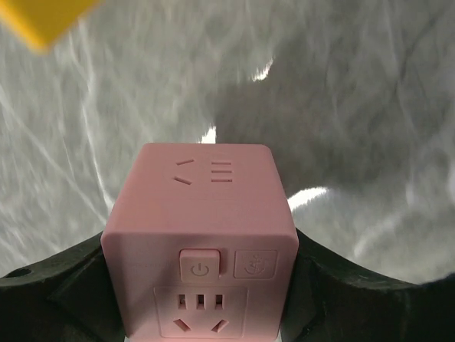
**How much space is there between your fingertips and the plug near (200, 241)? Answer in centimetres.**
Close to 6.4 centimetres.

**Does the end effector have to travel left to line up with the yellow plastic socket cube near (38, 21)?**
yes

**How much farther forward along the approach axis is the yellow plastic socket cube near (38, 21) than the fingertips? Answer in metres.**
It's 0.040 metres.

